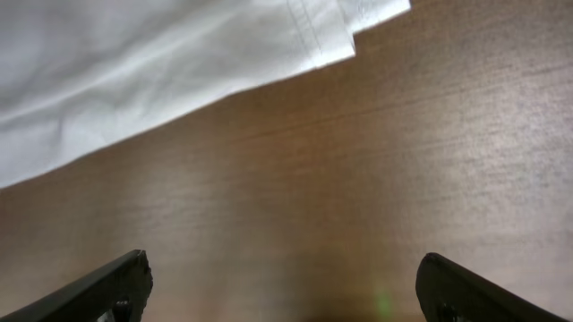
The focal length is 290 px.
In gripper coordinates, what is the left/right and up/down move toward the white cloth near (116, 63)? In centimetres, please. Left by 9.8 cm and up by 5.2 cm.
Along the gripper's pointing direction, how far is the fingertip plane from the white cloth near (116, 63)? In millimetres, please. 104 mm.
